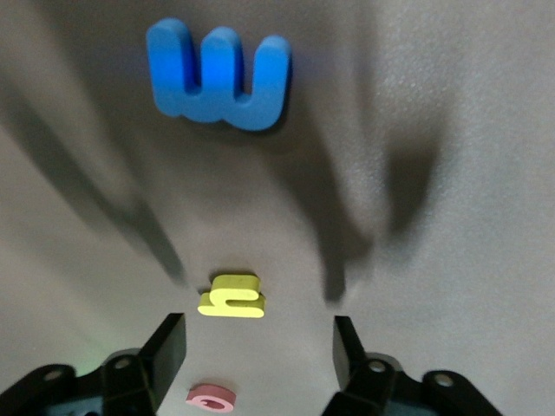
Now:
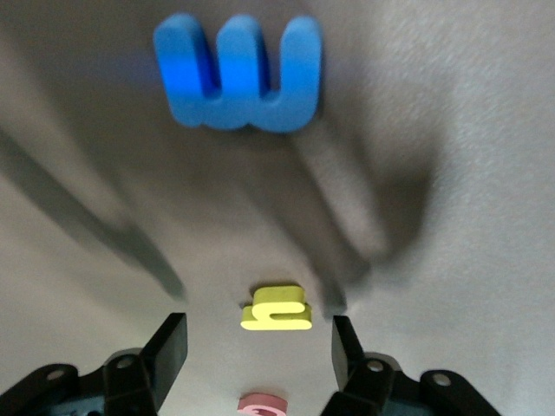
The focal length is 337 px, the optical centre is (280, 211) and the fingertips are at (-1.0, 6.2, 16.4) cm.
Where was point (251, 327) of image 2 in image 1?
[207, 313]
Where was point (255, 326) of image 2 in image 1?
[211, 311]
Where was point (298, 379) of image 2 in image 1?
[248, 369]
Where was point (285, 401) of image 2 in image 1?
[233, 393]
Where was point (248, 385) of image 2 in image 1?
[199, 375]
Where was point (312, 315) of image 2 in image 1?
[265, 304]
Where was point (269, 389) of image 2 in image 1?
[218, 380]
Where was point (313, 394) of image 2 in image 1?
[261, 387]
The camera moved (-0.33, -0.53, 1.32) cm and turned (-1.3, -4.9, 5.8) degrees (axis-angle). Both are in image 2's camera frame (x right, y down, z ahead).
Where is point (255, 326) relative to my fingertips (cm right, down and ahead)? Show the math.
Match in image 1: (211, 311)
Lens distortion: small
Without the rotation = (211, 311) rotated by (1.3, 4.9, -5.8) degrees = (251, 306)
Parallax in y = 306 - 326 = -20 px
Pixels from centre = 306 - 211 = 95 px
Depth = (focal length × move down - pixels from centre × move ahead) / parallax = (337 × (-0.53) - 95 × 1.32) / (-20) = (-178.61 - 125.4) / (-20) = -304.01 / (-20) = 15.2 cm
Right of the camera = (x - centre x) × depth / focal length = (255 - 280) × 15.2 / 337 = -1.1 cm
Down from the camera = (y - centre y) × depth / focal length = (326 - 211) × 15.2 / 337 = 5.2 cm
From the fingertips = (right, down, depth) - fingertips = (-1.1, 5.2, 15.2) - (-1.0, 6.2, 16.4) = (-0.1, -1.0, -1.2) cm
Between the fingers? maybe
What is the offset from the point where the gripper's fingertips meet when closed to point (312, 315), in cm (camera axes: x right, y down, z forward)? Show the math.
Match in image 1: (265, 304)
Lens distortion: small
Without the rotation = (265, 304) rotated by (1.3, 4.9, -5.8) degrees = (303, 295)
Parallax in y = 295 - 315 = -20 px
Pixels from centre = 295 - 211 = 84 px
Depth = (focal length × move down - pixels from centre × move ahead) / parallax = (337 × (-0.53) - 84 × 1.32) / (-20) = (-178.61 - 110.88) / (-20) = -289.49 / (-20) = 14.5 cm
Right of the camera = (x - centre x) × depth / focal length = (312 - 280) × 14.5 / 337 = 1.4 cm
Down from the camera = (y - centre y) × depth / focal length = (315 - 211) × 14.5 / 337 = 4.5 cm
From the fingertips = (right, down, depth) - fingertips = (1.4, 4.5, 14.5) - (-1.0, 6.2, 16.4) = (2.4, -1.7, -1.9) cm
Between the fingers? no
